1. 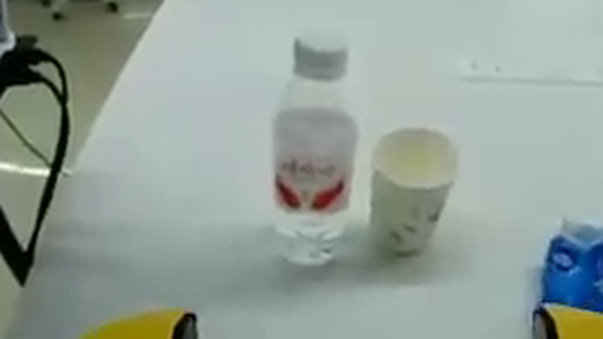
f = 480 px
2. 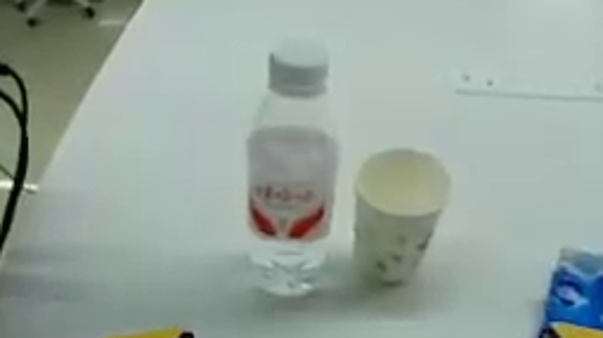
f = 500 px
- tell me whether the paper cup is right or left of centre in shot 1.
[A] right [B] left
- [A]
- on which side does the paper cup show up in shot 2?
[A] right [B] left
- [A]
